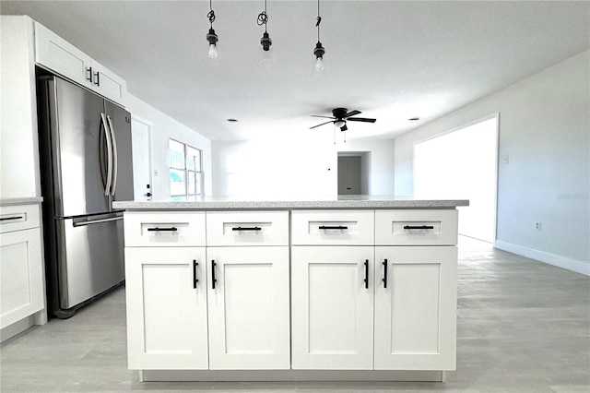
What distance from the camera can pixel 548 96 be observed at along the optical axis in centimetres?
350

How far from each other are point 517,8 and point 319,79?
81.2 inches

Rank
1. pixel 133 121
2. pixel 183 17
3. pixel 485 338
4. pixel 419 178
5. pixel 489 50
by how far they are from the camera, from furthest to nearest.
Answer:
pixel 419 178, pixel 133 121, pixel 489 50, pixel 183 17, pixel 485 338

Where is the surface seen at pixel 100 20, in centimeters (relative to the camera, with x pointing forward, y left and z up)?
(232, 163, 147)

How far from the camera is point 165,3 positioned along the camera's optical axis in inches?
83.8

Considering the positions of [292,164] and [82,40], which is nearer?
[82,40]

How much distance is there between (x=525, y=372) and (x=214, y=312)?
1683 millimetres

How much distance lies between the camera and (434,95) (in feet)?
14.5

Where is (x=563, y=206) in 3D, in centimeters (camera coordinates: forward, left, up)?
(333, -322, -12)

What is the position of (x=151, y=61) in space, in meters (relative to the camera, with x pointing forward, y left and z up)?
(3.06, 1.58, 1.49)

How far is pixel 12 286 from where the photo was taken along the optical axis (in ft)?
5.86

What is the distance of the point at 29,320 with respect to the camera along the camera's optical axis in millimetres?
2002

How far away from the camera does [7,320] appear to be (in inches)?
68.6

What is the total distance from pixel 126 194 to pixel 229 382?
7.04ft

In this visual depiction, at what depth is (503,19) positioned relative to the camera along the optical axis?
2422 mm

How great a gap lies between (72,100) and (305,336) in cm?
242

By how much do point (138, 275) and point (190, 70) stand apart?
2804 mm

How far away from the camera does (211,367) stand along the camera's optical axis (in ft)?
4.41

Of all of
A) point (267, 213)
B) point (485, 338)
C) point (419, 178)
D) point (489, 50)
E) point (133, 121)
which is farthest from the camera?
point (419, 178)

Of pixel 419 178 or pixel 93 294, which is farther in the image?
pixel 419 178

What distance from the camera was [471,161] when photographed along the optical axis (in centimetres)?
589

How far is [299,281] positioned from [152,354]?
2.60 feet

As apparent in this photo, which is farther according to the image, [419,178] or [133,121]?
[419,178]
